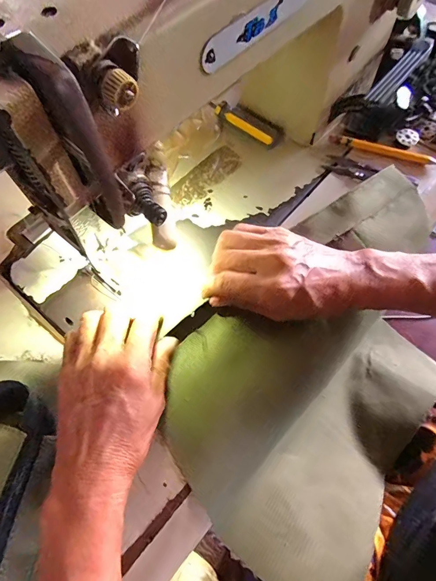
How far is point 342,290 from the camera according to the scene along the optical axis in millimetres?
285

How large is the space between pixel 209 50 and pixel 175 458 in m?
0.28

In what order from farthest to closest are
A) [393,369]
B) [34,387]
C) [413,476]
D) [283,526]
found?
[393,369]
[413,476]
[283,526]
[34,387]

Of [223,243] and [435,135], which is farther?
[435,135]

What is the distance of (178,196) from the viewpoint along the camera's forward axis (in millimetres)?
390

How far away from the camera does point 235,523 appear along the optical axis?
34.7cm

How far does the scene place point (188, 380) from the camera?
0.984 ft

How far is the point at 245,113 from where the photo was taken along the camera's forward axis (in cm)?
41.3

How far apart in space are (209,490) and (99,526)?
9.4cm

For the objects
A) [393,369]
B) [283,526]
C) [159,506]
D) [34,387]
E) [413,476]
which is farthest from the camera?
[393,369]

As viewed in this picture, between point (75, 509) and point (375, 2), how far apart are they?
1.574 feet

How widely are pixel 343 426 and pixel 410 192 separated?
0.937 ft

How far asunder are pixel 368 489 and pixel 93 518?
325 millimetres

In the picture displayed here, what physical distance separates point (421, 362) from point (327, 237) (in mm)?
260

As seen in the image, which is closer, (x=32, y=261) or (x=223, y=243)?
(x=223, y=243)

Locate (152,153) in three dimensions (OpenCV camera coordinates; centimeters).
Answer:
(-4.8, -10.0, 26.0)

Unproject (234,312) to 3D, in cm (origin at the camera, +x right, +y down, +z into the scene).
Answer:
(1.4, 2.0, 31.1)

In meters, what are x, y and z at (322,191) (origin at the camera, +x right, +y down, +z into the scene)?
(0.114, -0.108, 0.386)

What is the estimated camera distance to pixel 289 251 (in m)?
0.28

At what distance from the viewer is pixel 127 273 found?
0.35m

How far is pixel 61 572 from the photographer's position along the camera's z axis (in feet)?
0.68

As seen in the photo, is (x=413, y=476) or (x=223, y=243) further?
(x=413, y=476)

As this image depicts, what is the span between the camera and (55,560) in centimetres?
21.2
